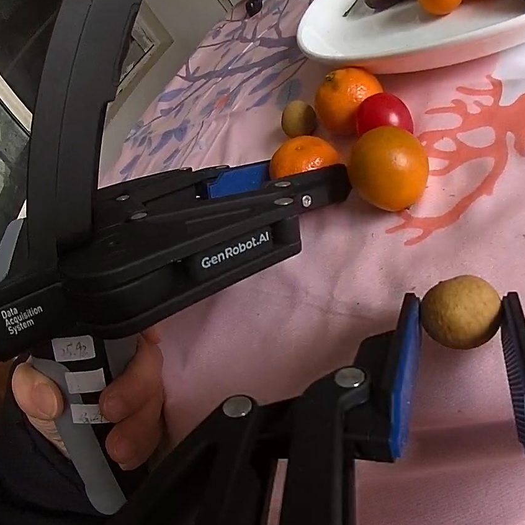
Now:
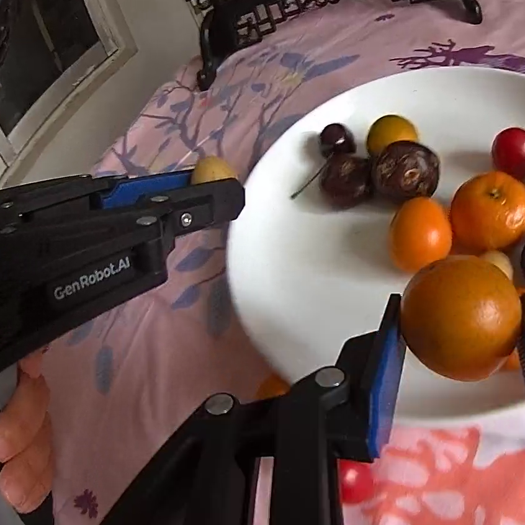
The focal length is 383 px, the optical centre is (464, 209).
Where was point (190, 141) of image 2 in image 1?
[250, 39]
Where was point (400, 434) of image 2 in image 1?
[437, 100]
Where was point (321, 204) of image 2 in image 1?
[366, 11]
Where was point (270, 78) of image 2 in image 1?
out of view
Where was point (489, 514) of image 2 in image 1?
[518, 135]
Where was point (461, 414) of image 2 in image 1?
[475, 33]
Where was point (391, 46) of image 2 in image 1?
out of view
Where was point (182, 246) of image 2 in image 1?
[253, 82]
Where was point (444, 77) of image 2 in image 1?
out of view
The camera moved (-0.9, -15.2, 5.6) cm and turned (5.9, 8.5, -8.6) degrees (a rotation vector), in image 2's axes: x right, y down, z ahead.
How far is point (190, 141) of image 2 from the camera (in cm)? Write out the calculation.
Match in image 1: (250, 39)
Lens distortion: too large to triangulate
Depth ~ 33.3 cm
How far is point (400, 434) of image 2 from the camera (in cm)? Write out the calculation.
Match in image 1: (437, 100)
Lens distortion: too large to triangulate
Depth ~ 15.9 cm
